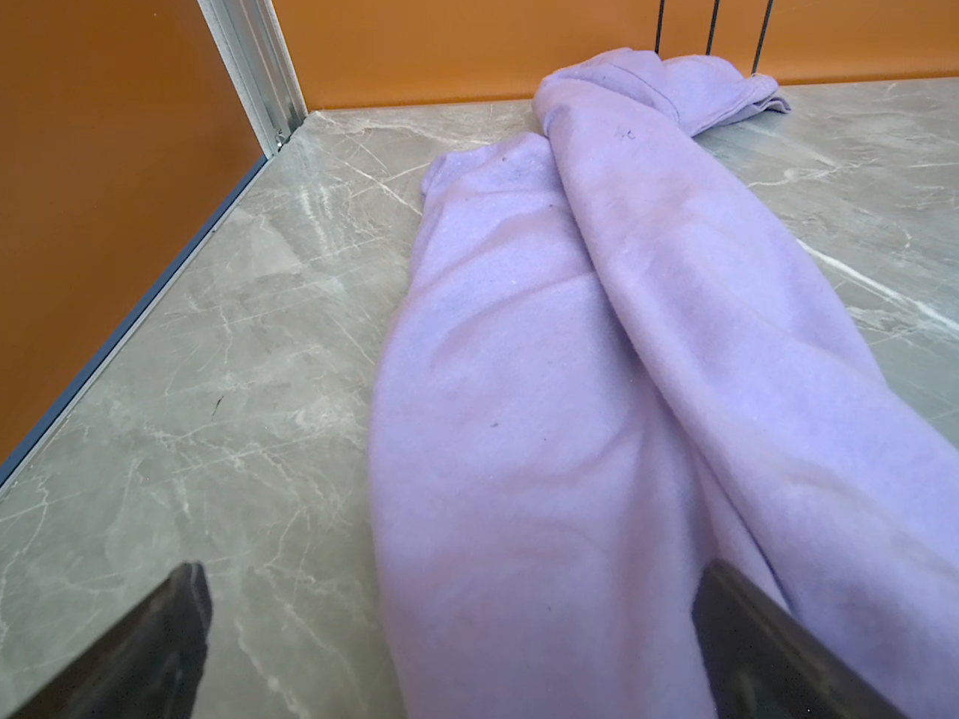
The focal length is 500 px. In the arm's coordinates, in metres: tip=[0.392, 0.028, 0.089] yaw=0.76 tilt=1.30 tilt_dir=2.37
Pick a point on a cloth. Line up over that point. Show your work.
Cloth: at (640, 413)
Spot straight below the gripper: (483, 683)
Offset right in the image ≈ 0.060 m
Offset up in the image ≈ 0.072 m
Image right, in the arm's axes = (cos(yaw), sin(yaw)) = (cos(0.76), sin(0.76)) = (0.725, 0.689)
Image up, in the arm's axes = (-sin(yaw), cos(yaw)) = (-0.689, 0.725)
Move = offset right × image right + offset up × image up = 0.060 × (0.725, 0.689) + 0.072 × (-0.689, 0.725) = (-0.006, 0.094) m
Goal = tip + move = (0.392, 0.028) + (-0.006, 0.094) = (0.386, 0.122) m
Length of the move = √((-0.006)² + 0.094²) = 0.094 m
Already lined up (within 0.02 m)? 0.094 ≥ 0.02, so no
